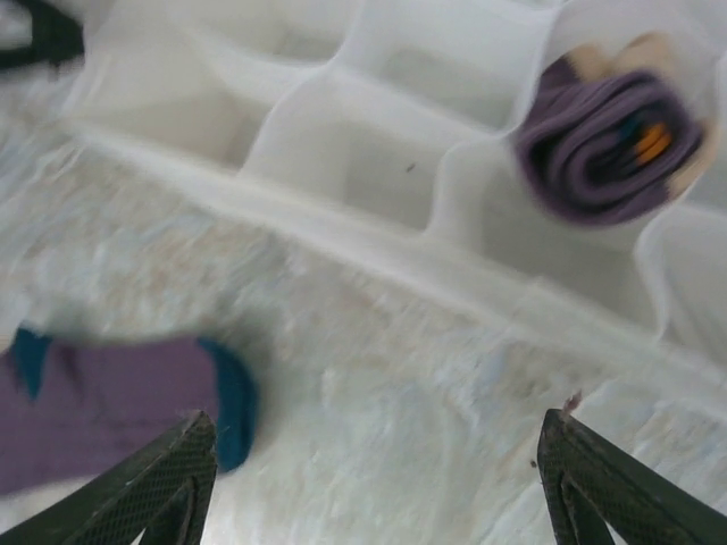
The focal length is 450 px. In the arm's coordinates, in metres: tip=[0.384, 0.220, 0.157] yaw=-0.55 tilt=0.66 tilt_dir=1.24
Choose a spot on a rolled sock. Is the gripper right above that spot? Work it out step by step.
Rolled sock: pixel (608, 141)
Spot straight below the gripper: (423, 388)
Error right in the image ≈ 0.073 m
Error up in the image ≈ 0.089 m
Image right, in the arm's axes = (cos(yaw), sin(yaw)) = (cos(-0.55), sin(-0.55)) = (0.853, -0.523)
Image up, in the arm's axes = (-sin(yaw), cos(yaw)) = (0.523, 0.853)
Move = error right * image right + error up * image up = 0.073 * (0.853, -0.523) + 0.089 * (0.523, 0.853) = (0.109, 0.038) m
Goal = tip + move = (0.384, 0.220) + (0.109, 0.038) = (0.493, 0.258) m
Length of the move = sqrt(0.109^2 + 0.038^2) = 0.115 m
Lined up (within 0.02 m)? 0.115 >= 0.02, so no
